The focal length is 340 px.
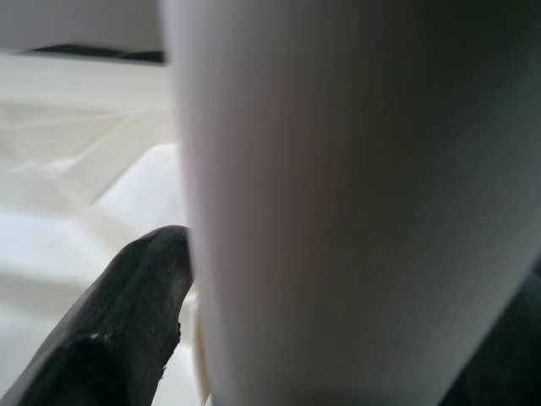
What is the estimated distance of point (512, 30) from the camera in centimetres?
3.6

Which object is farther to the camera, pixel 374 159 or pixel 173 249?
pixel 173 249

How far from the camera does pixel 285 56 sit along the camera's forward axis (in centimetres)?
4.3

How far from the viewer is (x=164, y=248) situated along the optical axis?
0.238ft

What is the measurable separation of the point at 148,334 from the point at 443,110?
0.195 ft

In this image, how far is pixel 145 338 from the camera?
2.40 inches

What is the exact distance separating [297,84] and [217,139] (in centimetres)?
3.1

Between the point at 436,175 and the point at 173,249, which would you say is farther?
the point at 173,249

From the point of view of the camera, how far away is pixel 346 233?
1.73 inches

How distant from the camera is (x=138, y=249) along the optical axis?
7.2 centimetres

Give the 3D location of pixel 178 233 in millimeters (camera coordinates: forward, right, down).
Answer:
(78, -21, 8)

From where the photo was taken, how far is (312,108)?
0.137 ft

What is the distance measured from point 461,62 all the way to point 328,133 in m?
0.02

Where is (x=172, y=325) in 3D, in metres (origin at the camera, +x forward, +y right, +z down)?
(0.068, -0.020, 0.025)

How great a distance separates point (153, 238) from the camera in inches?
3.01

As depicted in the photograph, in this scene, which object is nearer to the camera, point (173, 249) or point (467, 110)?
point (467, 110)

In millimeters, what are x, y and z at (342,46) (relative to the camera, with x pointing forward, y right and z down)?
(38, 8, -17)

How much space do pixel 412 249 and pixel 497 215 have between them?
0.043ft

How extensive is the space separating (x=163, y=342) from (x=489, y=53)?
6.8 centimetres

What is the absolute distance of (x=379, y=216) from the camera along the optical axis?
0.04 meters

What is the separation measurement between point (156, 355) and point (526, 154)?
0.07 metres
